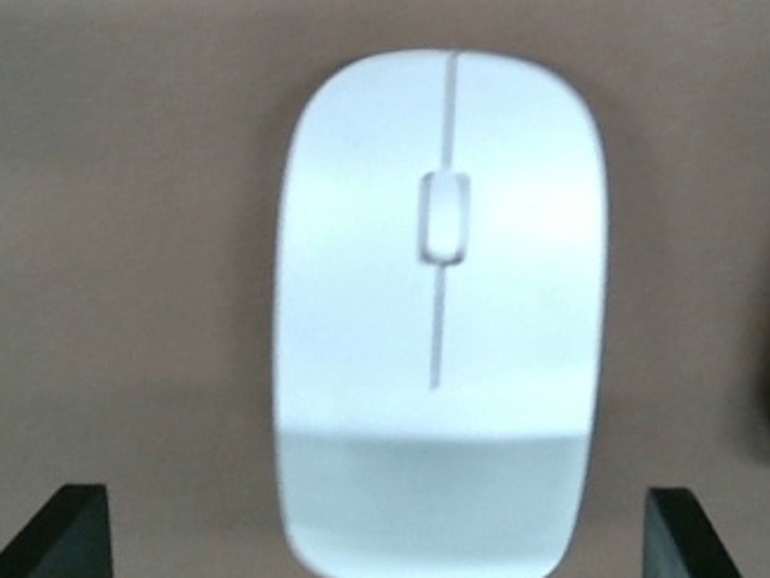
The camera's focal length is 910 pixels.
With respect to the fingers, the mouse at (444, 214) is located on the right.
From the lens, the mouse is about 0.153 metres away.
Judging by the wrist camera, the tool tip reaches alignment with the mouse by moving up.
